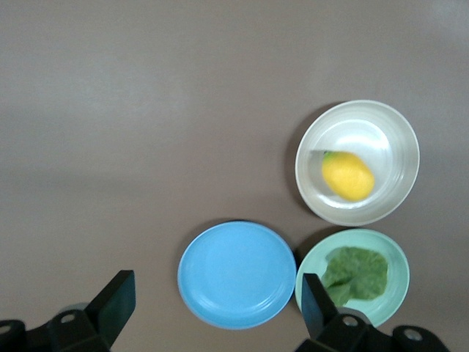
How far across, left or right, is the blue plate near [237, 273] from the jaws in inches? -> 0.4 in to the right.
Where do I need to move, side to side and up and down, to be pointing at the lemon near [347, 175] in inches? -> 6.7 in to the right, then 1.8 in up.
camera to the lemon near [347, 175] distance pls
(in inches) -> About 16.1 in.
How far does the hand have to reach forward to get level with the blue plate near [237, 273] in inches? -> About 12.6 in.
